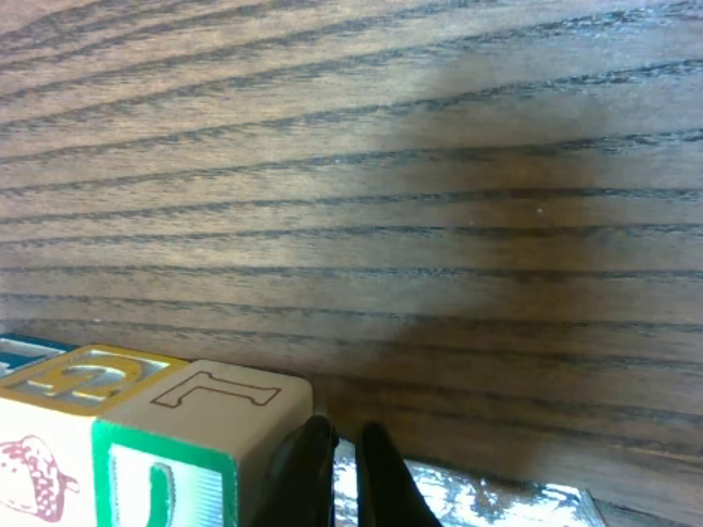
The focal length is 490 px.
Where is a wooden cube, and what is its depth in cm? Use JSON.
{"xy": [188, 441], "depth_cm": 7.9}
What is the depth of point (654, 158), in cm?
7.8
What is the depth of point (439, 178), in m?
0.089
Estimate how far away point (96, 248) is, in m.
0.115
